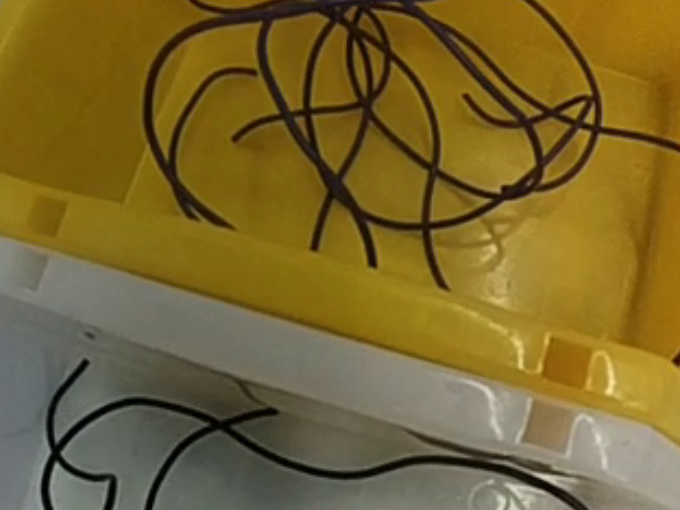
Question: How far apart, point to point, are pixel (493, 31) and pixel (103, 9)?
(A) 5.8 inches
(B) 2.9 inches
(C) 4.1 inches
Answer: C

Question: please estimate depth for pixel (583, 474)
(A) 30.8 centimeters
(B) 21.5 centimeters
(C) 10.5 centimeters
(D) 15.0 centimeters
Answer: C

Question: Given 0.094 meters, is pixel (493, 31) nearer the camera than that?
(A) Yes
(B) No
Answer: B

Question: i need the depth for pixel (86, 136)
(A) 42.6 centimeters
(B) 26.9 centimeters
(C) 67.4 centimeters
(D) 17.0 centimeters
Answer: D

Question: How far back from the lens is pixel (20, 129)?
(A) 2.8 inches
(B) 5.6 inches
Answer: B

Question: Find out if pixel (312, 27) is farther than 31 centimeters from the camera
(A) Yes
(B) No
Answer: B

